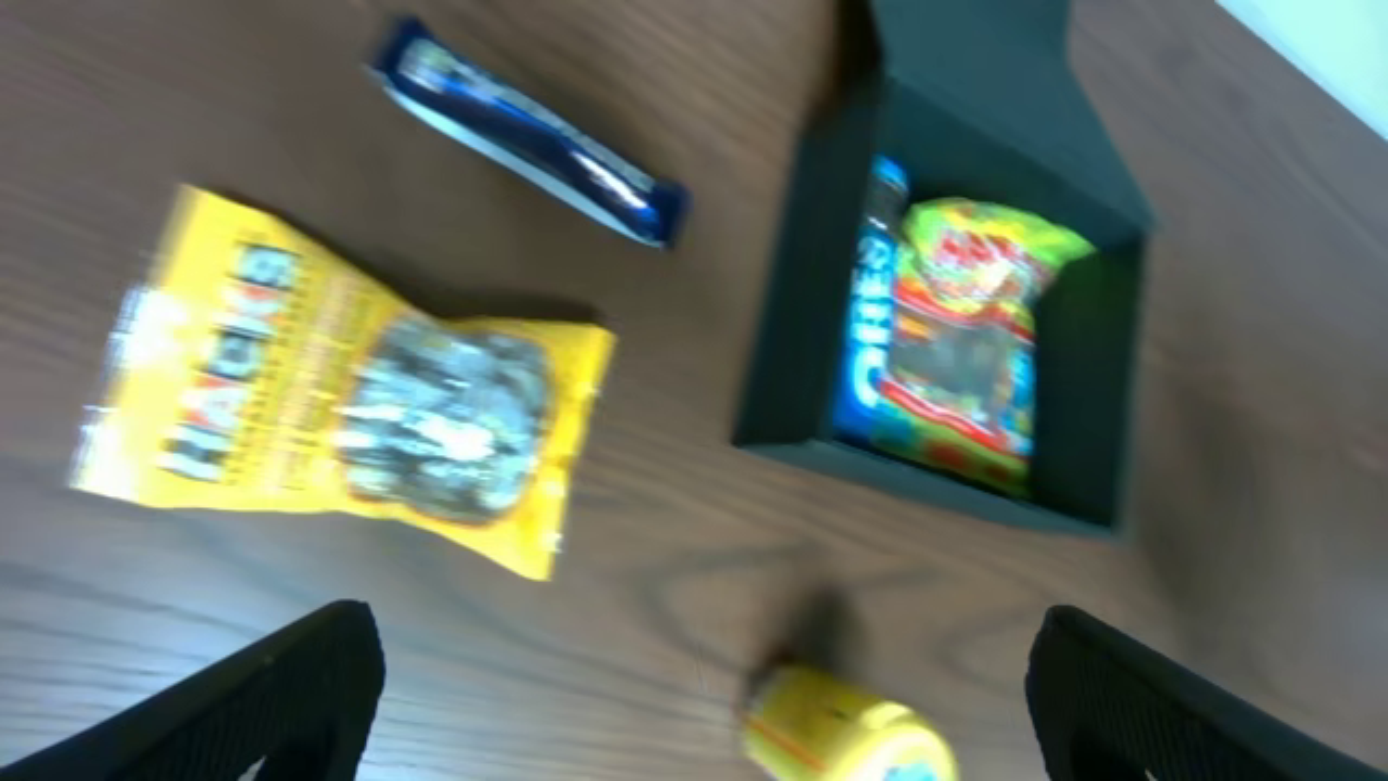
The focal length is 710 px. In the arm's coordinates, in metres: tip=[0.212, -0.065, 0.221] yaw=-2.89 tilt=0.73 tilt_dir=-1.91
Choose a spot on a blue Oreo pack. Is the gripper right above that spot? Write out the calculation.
Blue Oreo pack: pixel (450, 94)
Spot straight below the gripper: (463, 533)
Offset right in the picture ≈ -0.015 m
Offset up in the picture ≈ 0.182 m
Picture right, in the arm's axes = (cos(yaw), sin(yaw)) = (cos(-2.89), sin(-2.89)) = (-0.969, -0.249)
Picture up, in the arm's axes = (-sin(yaw), cos(yaw)) = (0.249, -0.969)
Move = offset right · picture right + offset up · picture up = -0.015 · (-0.969, -0.249) + 0.182 · (0.249, -0.969) = (0.060, -0.173) m
Goal = tip + move = (0.212, -0.065) + (0.060, -0.173) = (0.272, -0.238) m
Length of the move = √(0.060² + (-0.173)²) = 0.183 m
Lined up (within 0.02 m)? 0.183 ≥ 0.02, so no
